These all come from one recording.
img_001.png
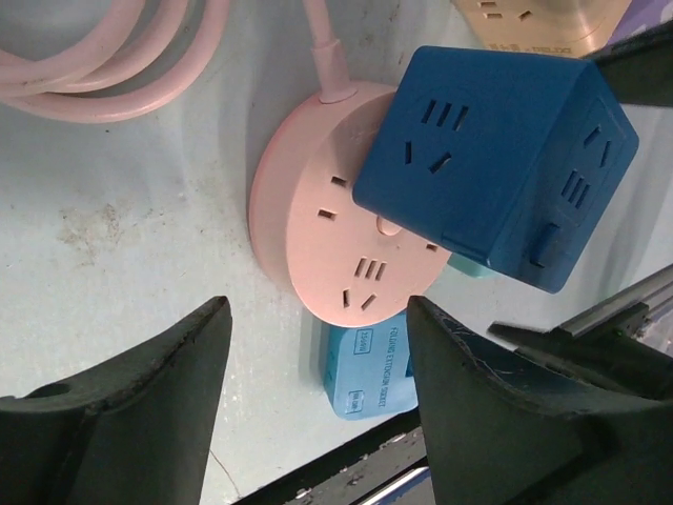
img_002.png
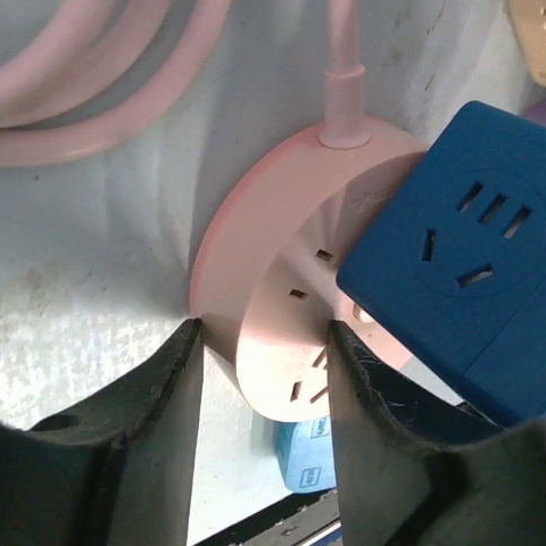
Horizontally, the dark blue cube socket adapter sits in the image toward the right.
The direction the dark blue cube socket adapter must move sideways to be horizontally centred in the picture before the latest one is left.
